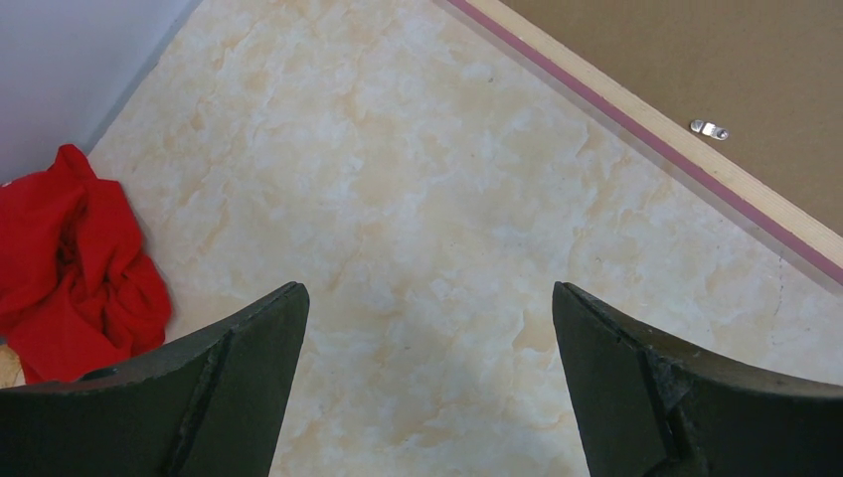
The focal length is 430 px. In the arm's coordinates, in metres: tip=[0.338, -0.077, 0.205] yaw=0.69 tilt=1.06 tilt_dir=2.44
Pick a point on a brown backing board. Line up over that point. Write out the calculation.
Brown backing board: pixel (733, 64)
Where the gripper would land: (502, 302)
Error right in the picture ≈ 0.168 m
Error up in the picture ≈ 0.166 m
Picture right, in the arm's axes = (cos(yaw), sin(yaw)) = (cos(0.69), sin(0.69)) = (0.771, 0.637)
Picture up, in the arm's axes = (-sin(yaw), cos(yaw)) = (-0.637, 0.771)
Move = error right × picture right + error up × picture up = 0.168 × (0.771, 0.637) + 0.166 × (-0.637, 0.771) = (0.024, 0.235) m
Target = tip + move = (0.338, -0.077) + (0.024, 0.235) = (0.362, 0.158) m
Length of the move = √(0.024² + 0.235²) = 0.236 m
Lined up before the move (within 0.02 m)? 0.236 ≥ 0.02, so no
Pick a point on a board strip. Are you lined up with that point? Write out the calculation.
Board strip: pixel (767, 209)
Where the gripper would land: (502, 302)
Error right in the picture ≈ 0.180 m
Error up in the picture ≈ 0.061 m
Picture right, in the arm's axes = (cos(yaw), sin(yaw)) = (cos(0.69), sin(0.69)) = (0.771, 0.637)
Picture up, in the arm's axes = (-sin(yaw), cos(yaw)) = (-0.637, 0.771)
Move = error right × picture right + error up × picture up = 0.180 × (0.771, 0.637) + 0.061 × (-0.637, 0.771) = (0.100, 0.162) m
Target = tip + move = (0.338, -0.077) + (0.100, 0.162) = (0.438, 0.085) m
Length of the move = √(0.100² + 0.162²) = 0.190 m
Lined up (within 0.02 m)? 0.190 ≥ 0.02, so no
